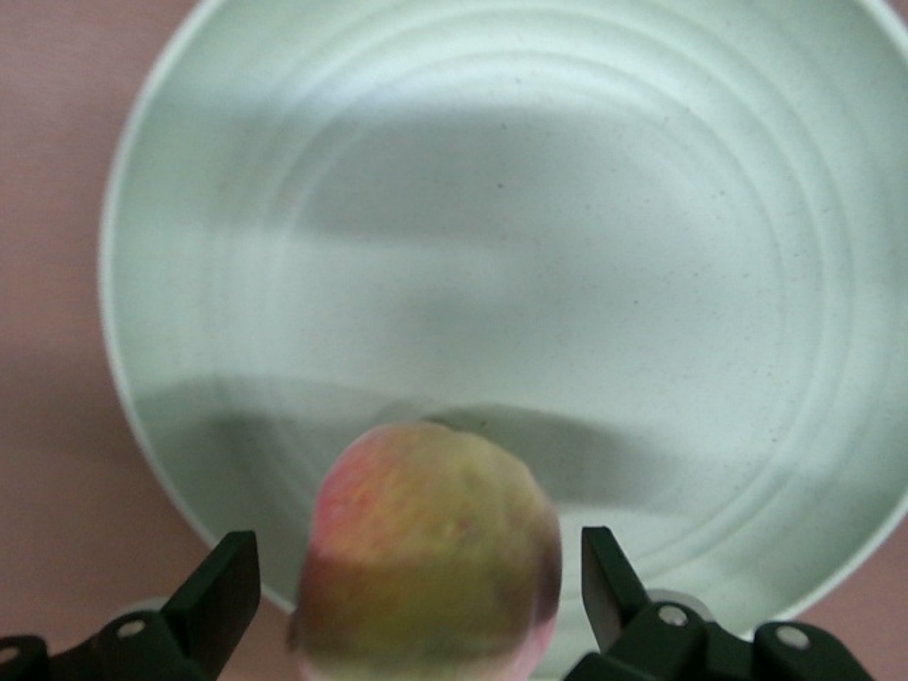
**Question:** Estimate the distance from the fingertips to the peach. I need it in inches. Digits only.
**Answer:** 1.5

